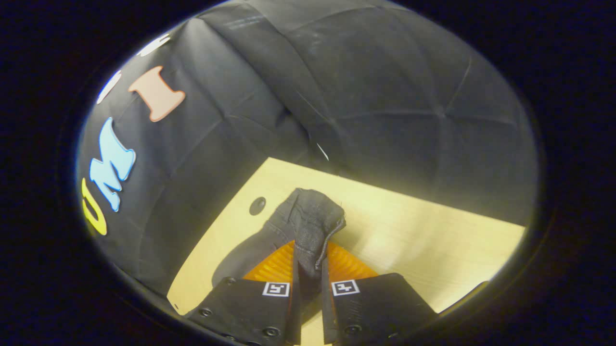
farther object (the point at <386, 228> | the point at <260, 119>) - The point at <260, 119>
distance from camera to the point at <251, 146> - 573mm
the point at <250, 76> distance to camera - 441mm
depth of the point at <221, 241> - 369mm
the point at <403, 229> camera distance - 177mm
